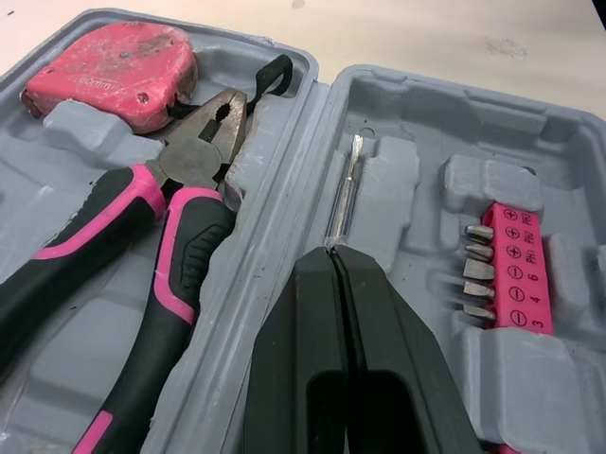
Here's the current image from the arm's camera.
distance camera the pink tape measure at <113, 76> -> 14.5 cm.
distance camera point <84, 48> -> 15.5 cm.
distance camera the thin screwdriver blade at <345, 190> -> 12.7 cm.
